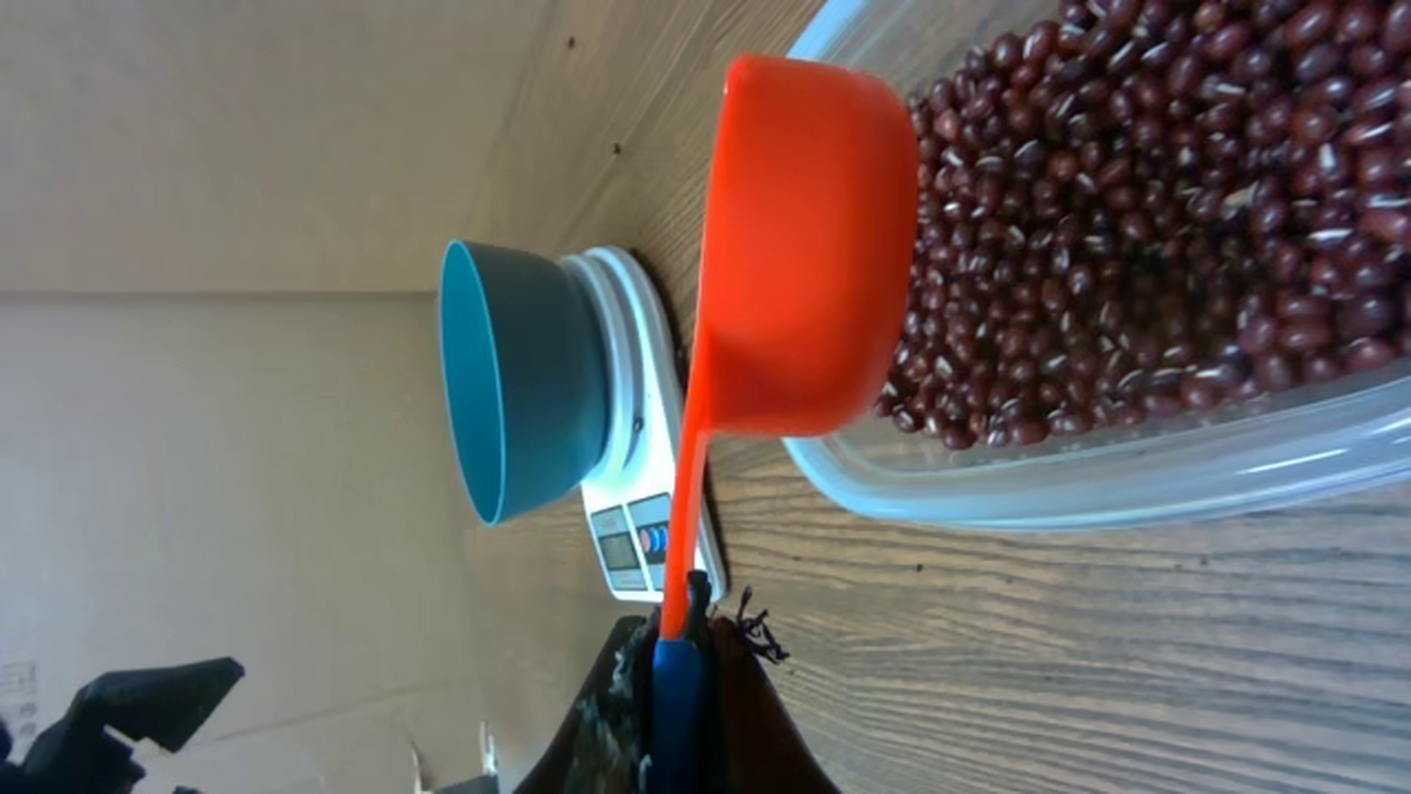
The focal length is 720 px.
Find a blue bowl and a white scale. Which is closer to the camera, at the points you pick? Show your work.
Blue bowl: at (521, 338), depth ≈ 35.4 cm
White scale: at (629, 484), depth ≈ 42.9 cm
Compare the depths: 35.4 < 42.9
Closer to the camera: blue bowl
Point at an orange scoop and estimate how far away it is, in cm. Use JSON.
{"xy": [810, 208], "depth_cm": 9.4}
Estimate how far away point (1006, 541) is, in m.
0.222
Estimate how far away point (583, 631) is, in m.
0.615
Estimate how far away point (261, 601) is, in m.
1.012
